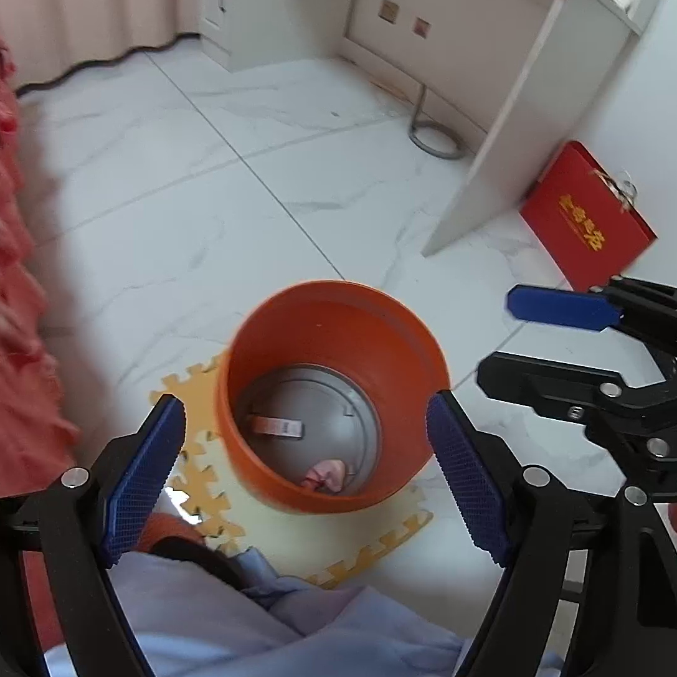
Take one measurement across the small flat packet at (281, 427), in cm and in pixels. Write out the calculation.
True size ≈ 8.0 cm
Opposite edges: (250, 424), (303, 430)
Apparent size = √((303 − 250)² + (430 − 424)²) = 53 px
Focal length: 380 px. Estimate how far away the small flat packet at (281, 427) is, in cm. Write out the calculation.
Distance = focal length × true size / apparent size = 380 × 8.0 / 53 = 57.4 cm
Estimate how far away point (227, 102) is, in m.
1.14
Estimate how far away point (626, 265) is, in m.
0.74
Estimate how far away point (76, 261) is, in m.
0.77
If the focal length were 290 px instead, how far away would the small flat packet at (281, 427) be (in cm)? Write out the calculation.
Distance = focal length × true size / apparent size = 290 × 8.0 / 53 = 43.8 cm
